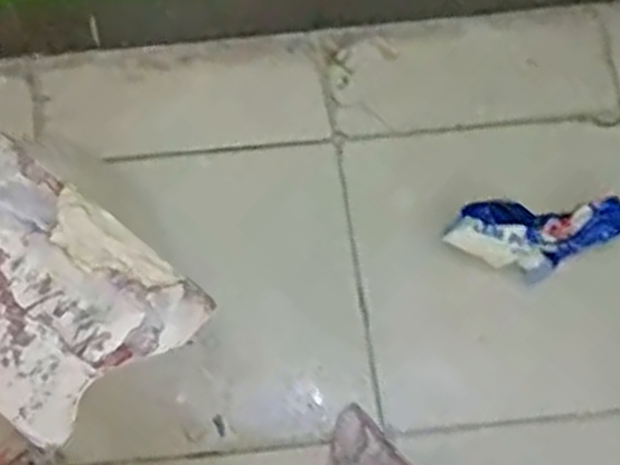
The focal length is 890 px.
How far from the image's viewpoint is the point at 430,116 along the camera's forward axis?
0.931m

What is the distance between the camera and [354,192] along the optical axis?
897 mm

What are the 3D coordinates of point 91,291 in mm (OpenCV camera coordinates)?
(-132, 35, 525)

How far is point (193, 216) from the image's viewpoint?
2.809 feet

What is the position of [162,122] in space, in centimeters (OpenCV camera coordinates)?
(-14.7, -10.9, 88.4)

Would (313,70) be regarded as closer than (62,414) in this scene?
No

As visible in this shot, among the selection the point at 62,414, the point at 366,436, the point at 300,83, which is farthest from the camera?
the point at 300,83

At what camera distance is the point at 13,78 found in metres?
0.887

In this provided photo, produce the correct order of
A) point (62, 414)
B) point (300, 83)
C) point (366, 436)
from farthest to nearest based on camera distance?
point (300, 83), point (366, 436), point (62, 414)

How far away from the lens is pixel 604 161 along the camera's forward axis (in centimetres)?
94.5

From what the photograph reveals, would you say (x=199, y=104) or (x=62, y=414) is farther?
(x=199, y=104)

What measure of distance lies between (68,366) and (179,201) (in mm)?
367

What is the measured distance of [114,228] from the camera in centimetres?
53.7

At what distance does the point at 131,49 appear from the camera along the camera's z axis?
0.907 metres

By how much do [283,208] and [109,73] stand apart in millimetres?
228

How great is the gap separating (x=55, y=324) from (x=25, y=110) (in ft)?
1.409

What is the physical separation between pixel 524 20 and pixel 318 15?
0.226 meters

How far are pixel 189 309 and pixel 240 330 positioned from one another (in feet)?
0.973

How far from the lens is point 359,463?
0.807 meters

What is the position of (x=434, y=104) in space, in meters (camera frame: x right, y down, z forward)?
(0.123, -0.128, 0.932)

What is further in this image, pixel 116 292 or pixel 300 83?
pixel 300 83

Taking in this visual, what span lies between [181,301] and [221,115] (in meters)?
0.391

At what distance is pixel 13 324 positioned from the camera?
0.511 meters
